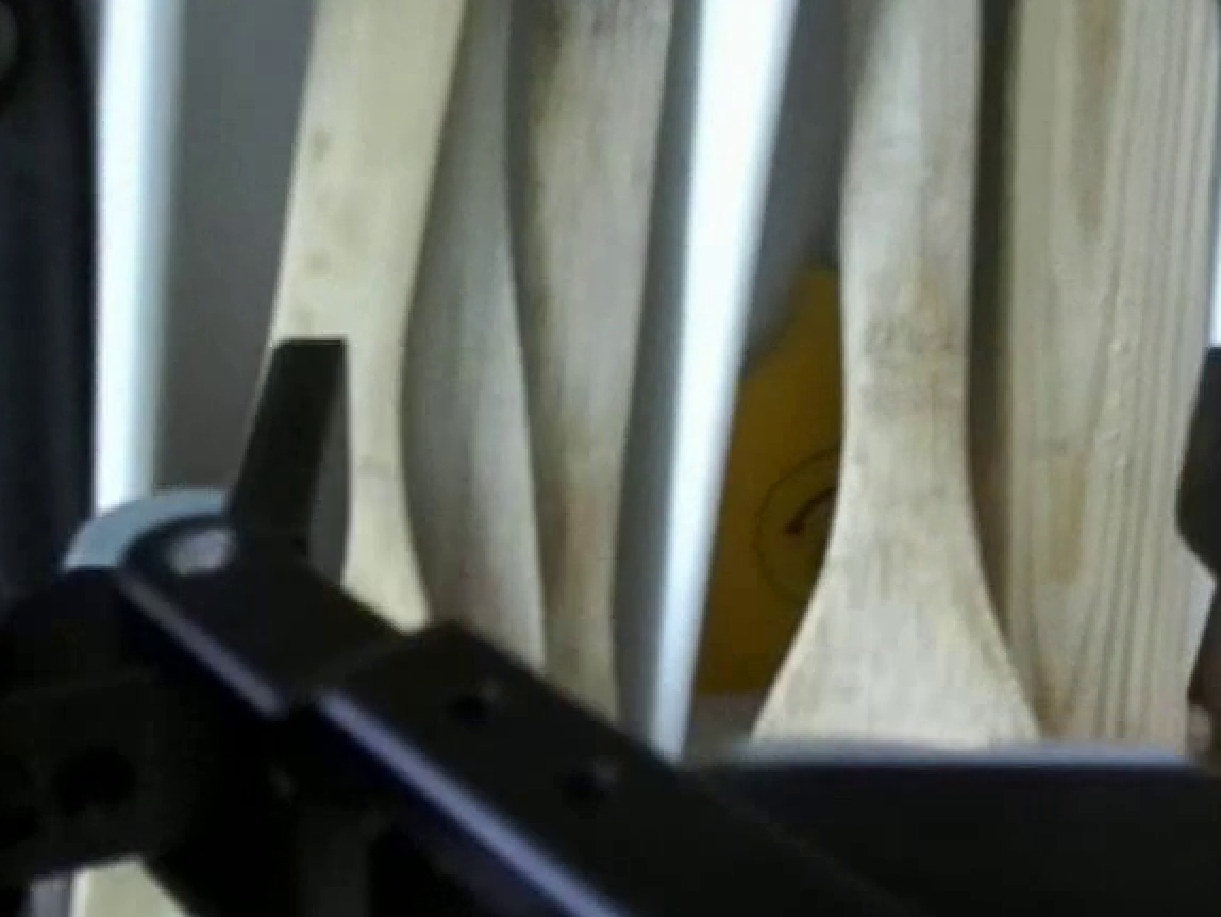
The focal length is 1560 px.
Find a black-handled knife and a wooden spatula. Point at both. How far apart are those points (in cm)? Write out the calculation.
Black-handled knife: pixel (1, 60), depth: about 24.2 cm
Wooden spatula: pixel (1115, 60), depth: about 24.6 cm
Difference in the image plane: about 17.5 cm
Depth difference = 24.6 - 24.2 = 0.4 cm
Distance = sqrt(difference in the image plane^2 + depth difference^2) = sqrt(17.5^2 + 0.4^2) = 17.5 cm
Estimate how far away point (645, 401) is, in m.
0.254
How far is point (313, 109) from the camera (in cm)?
22.8
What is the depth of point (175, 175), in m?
0.233
